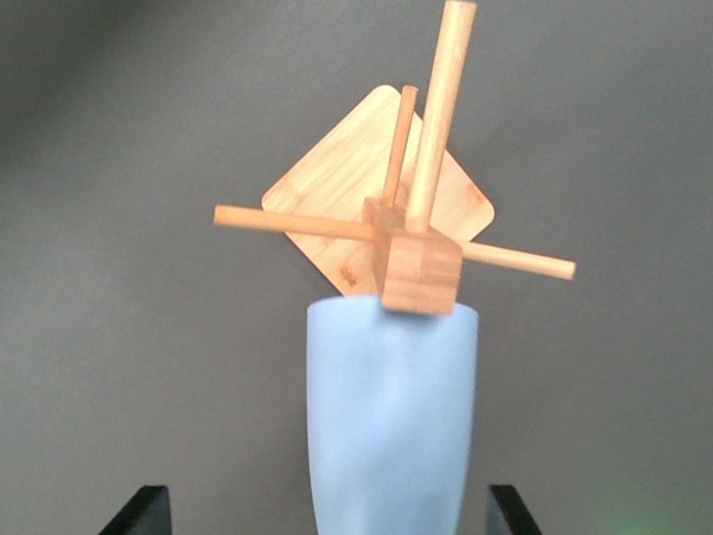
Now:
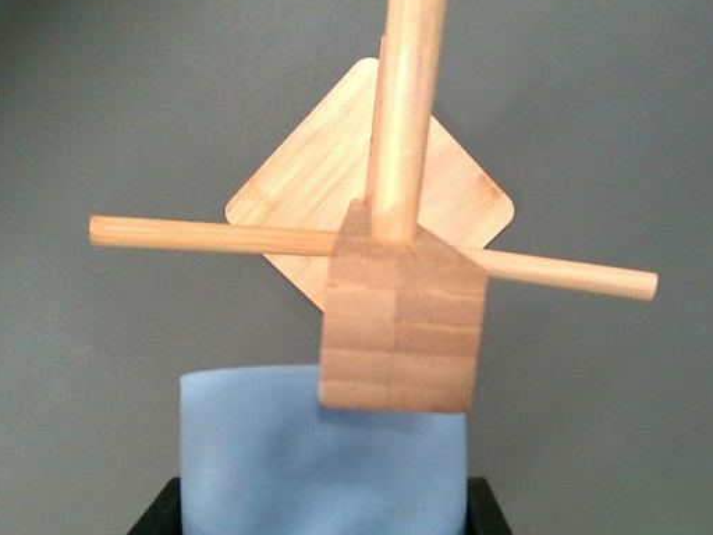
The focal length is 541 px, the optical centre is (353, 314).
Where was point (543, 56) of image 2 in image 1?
[524, 92]
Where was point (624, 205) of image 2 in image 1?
[582, 214]
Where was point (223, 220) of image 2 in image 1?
[261, 208]
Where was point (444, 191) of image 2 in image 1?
[439, 195]
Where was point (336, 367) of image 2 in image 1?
[391, 288]
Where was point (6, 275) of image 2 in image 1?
[74, 243]
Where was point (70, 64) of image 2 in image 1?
[141, 74]
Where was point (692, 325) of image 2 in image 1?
[632, 314]
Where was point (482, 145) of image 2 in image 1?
[471, 160]
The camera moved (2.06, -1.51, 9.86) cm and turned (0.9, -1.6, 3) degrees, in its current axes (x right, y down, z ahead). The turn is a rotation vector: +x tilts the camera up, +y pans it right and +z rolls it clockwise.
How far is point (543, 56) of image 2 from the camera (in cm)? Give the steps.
In image 1: (524, 92)
Lens distortion: small
Corrected for the turn = (524, 92) rotated by (-0.9, 1.6, -3) degrees = (528, 91)
Shift in y = 91 - 56 = 35 px
Pixels from centre = 91 - 314 = -223 px
Depth = (focal length × move down - pixels from centre × move ahead) / shift = (541 × (-1.51) - (-223) × 9.86) / 35 = (-816.91 - (-2198.78)) / 35 = 1381.87 / 35 = 39.5 cm
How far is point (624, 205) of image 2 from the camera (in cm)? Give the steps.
In image 1: (582, 214)
Lens distortion: small
Corrected for the turn = (582, 214) rotated by (-0.9, 1.6, -3) degrees = (594, 209)
Shift in x = 594 - 624 = -30 px
Pixels from centre = 594 - 353 = 241 px
Depth = (focal length × move right - pixels from centre × move ahead) / shift = (541 × 2.06 - 241 × 9.86) / (-30) = (1114.46 - 2376.26) / (-30) = -1261.8 / (-30) = 42.1 cm
